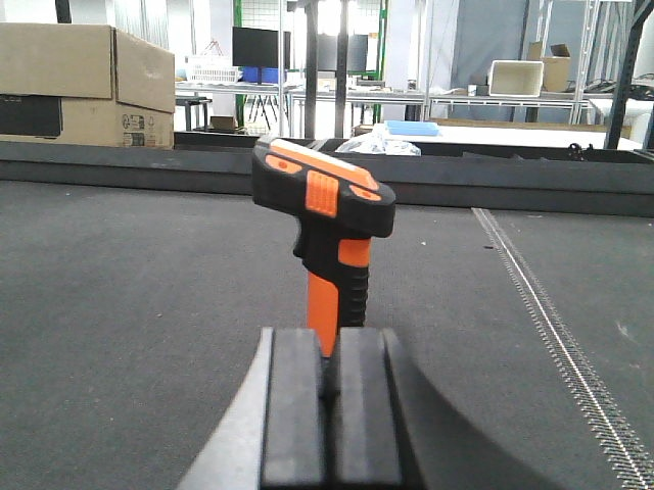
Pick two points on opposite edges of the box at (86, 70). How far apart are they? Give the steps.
Actual size ≈ 22.2 cm
Opposite edges: (84, 144), (88, 25)
Apparent size = √((88 - 84)² + (144 - 25)²) = 119 px
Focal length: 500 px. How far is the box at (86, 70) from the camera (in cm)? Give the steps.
Depth = focal length · actual size / apparent size = 500 · 22.2 / 119 = 93.3 cm
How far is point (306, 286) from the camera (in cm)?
57.6
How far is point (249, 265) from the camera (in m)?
0.63
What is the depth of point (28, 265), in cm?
61.4
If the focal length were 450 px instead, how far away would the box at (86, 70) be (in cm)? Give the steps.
Depth = focal length · actual size / apparent size = 450 · 22.2 / 119 = 83.9 cm
